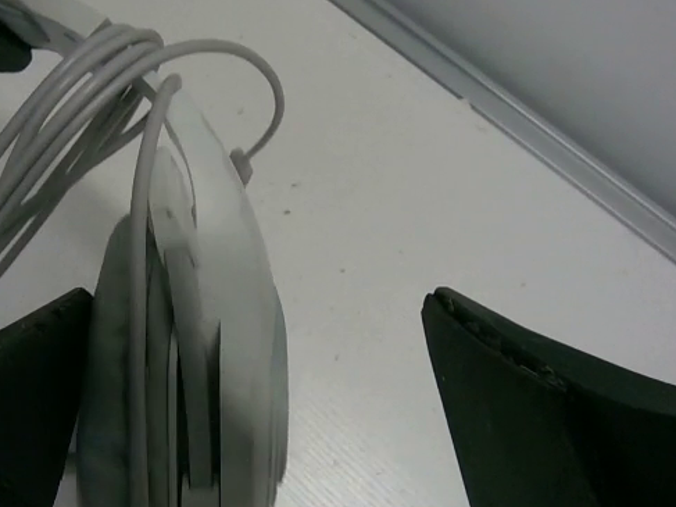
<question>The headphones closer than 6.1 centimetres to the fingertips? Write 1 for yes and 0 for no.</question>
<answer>1</answer>
